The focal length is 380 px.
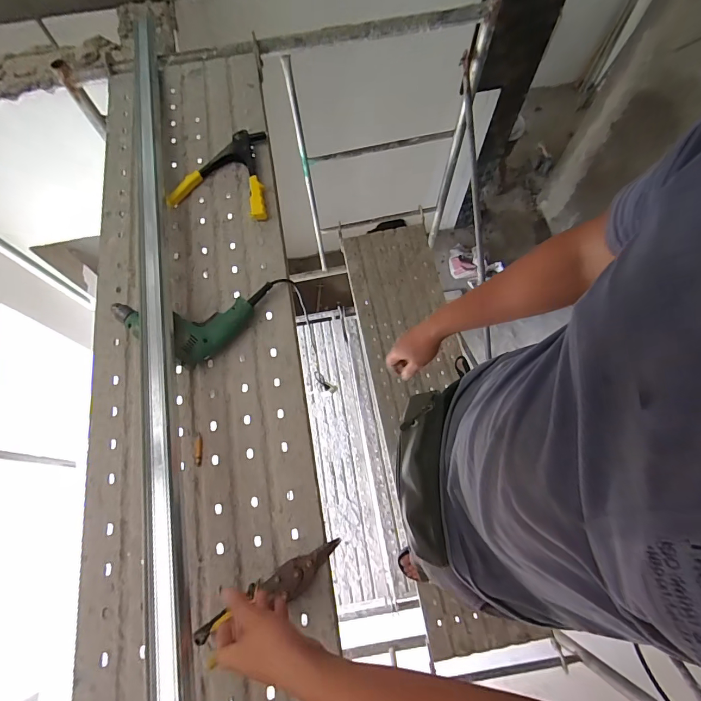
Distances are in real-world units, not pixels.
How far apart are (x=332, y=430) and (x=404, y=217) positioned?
4.144 ft

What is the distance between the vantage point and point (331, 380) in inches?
93.40

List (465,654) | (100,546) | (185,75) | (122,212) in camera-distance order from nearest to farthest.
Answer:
1. (100,546)
2. (122,212)
3. (185,75)
4. (465,654)

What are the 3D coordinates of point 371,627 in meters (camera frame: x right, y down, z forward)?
(0.109, 1.404, 1.935)

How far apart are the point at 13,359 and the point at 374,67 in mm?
1692

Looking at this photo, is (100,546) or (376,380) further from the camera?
(376,380)

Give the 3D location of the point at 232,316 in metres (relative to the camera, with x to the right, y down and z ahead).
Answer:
(-0.225, -0.065, 0.732)

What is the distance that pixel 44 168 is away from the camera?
4.803 ft

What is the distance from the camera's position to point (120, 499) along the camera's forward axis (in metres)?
0.648

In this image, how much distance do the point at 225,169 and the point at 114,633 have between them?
0.921 meters

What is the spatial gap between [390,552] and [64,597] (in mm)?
1437

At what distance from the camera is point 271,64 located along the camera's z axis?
3.606ft

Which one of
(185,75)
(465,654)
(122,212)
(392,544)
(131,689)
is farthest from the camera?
(392,544)

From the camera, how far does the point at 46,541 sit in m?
1.227

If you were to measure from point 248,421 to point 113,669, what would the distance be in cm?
39.9

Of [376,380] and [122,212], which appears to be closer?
[122,212]

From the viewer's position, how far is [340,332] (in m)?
2.429

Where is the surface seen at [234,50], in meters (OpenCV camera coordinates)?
(-0.310, -0.802, 1.021)

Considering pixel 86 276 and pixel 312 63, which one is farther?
pixel 86 276

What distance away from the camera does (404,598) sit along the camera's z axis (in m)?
1.975

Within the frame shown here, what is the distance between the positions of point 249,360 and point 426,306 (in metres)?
1.013

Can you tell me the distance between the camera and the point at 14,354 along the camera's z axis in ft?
4.917

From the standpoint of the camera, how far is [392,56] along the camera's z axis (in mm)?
1172
